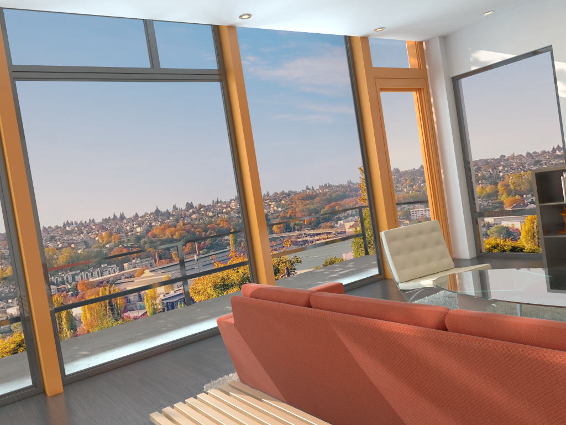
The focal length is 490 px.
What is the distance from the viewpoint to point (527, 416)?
1.47 m

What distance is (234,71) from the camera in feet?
16.9

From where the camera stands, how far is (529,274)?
3.64m

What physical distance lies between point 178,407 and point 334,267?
3.76 metres

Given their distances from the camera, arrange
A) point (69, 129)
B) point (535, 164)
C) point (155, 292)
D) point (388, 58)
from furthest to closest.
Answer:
1. point (388, 58)
2. point (535, 164)
3. point (155, 292)
4. point (69, 129)

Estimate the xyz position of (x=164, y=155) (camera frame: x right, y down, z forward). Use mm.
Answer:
(-1169, -524, 4854)

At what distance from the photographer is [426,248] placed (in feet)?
15.7

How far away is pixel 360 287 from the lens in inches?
244

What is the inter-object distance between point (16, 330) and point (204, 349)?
1.59 metres

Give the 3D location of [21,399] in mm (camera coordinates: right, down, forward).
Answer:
(-2128, 1552, 3985)

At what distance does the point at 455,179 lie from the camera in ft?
22.7

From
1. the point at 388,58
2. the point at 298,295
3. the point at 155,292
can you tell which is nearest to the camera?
the point at 298,295

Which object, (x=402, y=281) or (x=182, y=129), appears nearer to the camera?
(x=402, y=281)

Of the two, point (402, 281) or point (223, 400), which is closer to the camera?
point (223, 400)

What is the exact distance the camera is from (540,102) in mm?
6055

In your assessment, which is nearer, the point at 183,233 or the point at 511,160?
the point at 183,233

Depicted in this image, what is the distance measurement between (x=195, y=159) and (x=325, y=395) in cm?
323

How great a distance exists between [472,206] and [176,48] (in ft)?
15.0

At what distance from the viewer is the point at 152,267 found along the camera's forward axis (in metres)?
4.71

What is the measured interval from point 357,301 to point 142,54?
371 centimetres

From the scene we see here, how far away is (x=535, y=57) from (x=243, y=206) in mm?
4044

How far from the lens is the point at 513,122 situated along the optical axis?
6.36 m

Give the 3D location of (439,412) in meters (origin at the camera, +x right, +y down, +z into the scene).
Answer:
(0.56, 0.73, 1.76)
